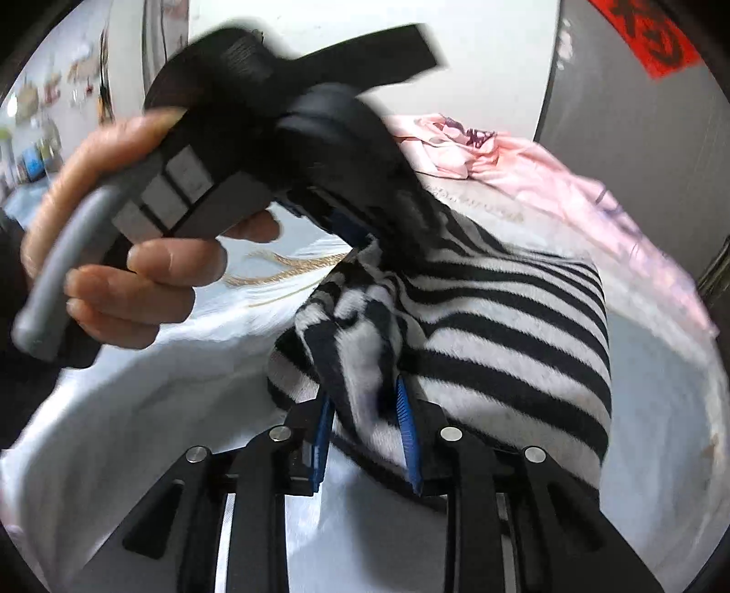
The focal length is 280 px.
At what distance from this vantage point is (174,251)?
78mm

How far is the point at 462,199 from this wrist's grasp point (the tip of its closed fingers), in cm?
38.4

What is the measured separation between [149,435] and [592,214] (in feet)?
2.30

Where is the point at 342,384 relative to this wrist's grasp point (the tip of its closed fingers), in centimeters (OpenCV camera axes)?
(-1.0, -0.8, -2.4)

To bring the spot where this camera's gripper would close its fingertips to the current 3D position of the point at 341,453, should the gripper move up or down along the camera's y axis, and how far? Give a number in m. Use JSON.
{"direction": "down", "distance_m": 0.041}

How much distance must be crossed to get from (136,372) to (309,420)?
6.60 inches

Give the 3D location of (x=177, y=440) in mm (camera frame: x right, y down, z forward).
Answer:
(-117, 82, 131)

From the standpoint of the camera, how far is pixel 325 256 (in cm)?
26.7

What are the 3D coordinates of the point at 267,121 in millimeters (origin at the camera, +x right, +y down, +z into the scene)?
(-28, -54, 64)

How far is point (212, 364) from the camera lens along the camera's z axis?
0.563 ft

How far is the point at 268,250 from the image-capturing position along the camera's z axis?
10.52 inches

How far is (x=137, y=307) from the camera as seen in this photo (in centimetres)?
7.4

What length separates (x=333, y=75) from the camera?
63 millimetres

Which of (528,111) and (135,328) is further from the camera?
(528,111)

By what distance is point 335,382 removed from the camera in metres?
0.11

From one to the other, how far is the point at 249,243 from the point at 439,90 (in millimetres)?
727

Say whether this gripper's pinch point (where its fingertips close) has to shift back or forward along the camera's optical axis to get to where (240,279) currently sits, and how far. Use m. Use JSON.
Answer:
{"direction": "forward", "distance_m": 0.105}

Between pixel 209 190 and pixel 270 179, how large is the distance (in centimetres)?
2.3

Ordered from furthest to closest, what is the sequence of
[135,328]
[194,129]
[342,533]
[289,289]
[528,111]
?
[528,111] → [289,289] → [342,533] → [135,328] → [194,129]

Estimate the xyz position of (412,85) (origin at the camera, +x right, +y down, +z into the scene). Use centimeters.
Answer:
(13.6, -66.2, 62.4)

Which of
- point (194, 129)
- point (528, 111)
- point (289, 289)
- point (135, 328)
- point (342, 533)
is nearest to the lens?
point (194, 129)

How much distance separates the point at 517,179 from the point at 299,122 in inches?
21.83

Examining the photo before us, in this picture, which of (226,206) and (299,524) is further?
(299,524)

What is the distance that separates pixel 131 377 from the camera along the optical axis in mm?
151

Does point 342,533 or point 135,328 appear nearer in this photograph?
point 135,328

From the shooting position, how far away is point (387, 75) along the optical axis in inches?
2.83

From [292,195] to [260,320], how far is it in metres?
0.12
